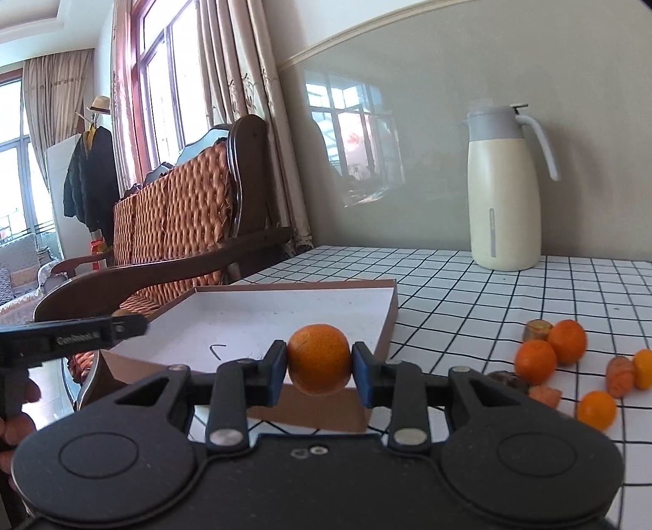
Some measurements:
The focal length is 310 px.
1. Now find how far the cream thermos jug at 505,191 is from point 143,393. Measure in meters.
0.507 m
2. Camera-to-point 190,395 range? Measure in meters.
0.081 m
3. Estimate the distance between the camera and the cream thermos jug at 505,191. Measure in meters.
0.423 m
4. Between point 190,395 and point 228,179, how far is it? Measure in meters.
0.794 m
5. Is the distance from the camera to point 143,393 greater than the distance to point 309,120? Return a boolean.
False
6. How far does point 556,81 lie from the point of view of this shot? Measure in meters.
0.389 m
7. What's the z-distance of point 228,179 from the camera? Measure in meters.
0.794 m
